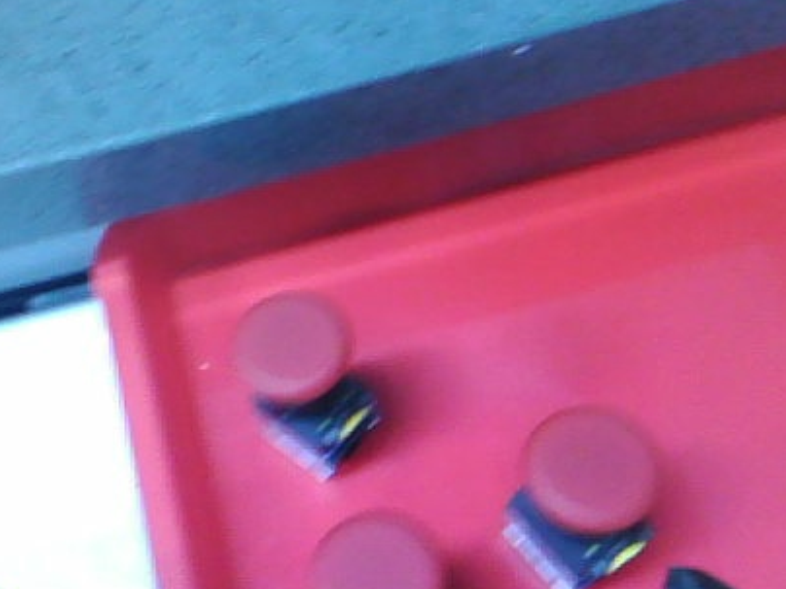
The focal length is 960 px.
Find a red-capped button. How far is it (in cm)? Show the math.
Pixel: (294, 343)
Opposite edges: (252, 386), (332, 306)
Size in the image = √((332 - 252)² + (386 - 306)²) = 113 px
True size ≈ 3.5 cm
Distance = focal length · true size / size in the image = 960 · 3.5 / 113 = 29.7 cm
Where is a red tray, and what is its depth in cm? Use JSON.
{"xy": [709, 251], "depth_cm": 37.4}
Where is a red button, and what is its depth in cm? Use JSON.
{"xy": [380, 580], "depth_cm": 25.9}
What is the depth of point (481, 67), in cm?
31.8
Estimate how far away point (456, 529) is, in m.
0.339
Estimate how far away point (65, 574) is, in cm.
35.3
